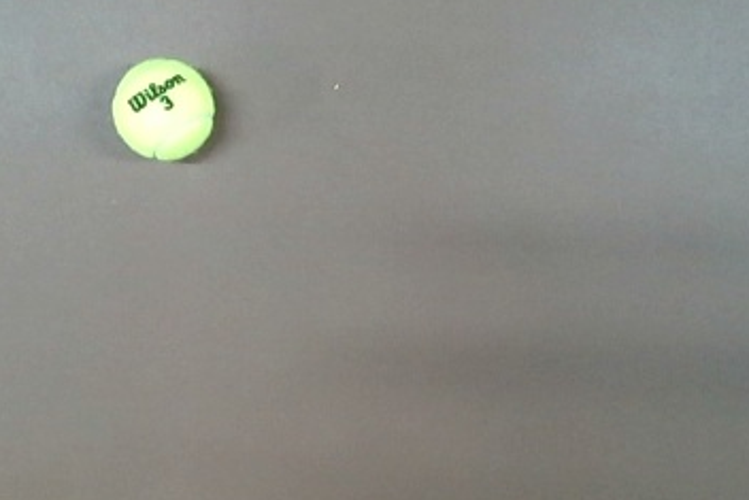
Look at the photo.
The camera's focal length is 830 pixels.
Input: How wide do my fingers need to spread to hold the ball at (164, 101)?
A: 22 mm B: 38 mm C: 67 mm D: 13 mm
Output: C
